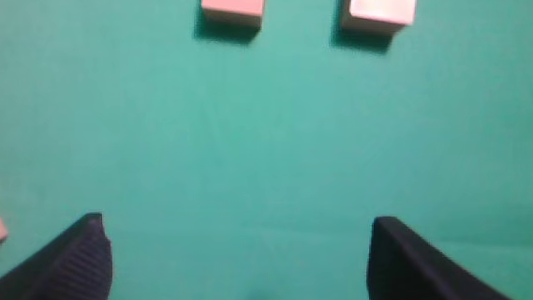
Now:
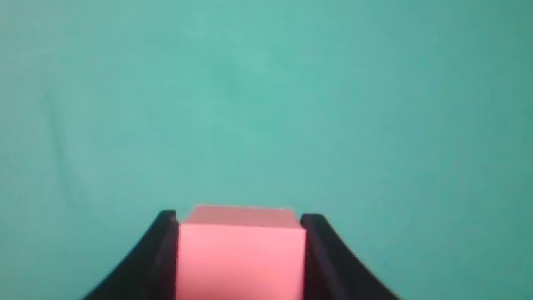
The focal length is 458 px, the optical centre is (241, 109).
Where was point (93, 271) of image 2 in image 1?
[83, 72]
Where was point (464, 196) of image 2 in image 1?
out of view
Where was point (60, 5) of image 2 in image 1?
out of view
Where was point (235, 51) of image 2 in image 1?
out of view
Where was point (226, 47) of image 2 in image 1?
out of view
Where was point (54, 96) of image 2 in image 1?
out of view
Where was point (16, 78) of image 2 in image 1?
out of view
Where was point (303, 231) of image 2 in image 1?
on the gripper
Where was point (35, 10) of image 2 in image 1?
out of view
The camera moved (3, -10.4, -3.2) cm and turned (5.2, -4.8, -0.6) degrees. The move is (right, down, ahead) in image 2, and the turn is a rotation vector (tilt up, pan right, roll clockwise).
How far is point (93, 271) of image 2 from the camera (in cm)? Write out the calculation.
Match in image 1: (83, 72)
Lens distortion: small
Without the rotation = (83, 72) rotated by (-5.2, 4.8, 0.6) degrees = (125, 113)
Disparity in y = 113 - 271 = -158 px
Pixels from centre = 113 - 109 = 4 px
Depth = (focal length * move down - pixels from centre * move ahead) / disparity = (458 * (-10.4) - 4 * (-3.2)) / (-158) = (-4763.2 - (-12.8)) / (-158) = -4750.4 / (-158) = 30.1 cm
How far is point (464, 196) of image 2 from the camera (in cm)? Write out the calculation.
Match in image 1: out of view, so can't triangulate
Depth by eye ~ 28.0 cm
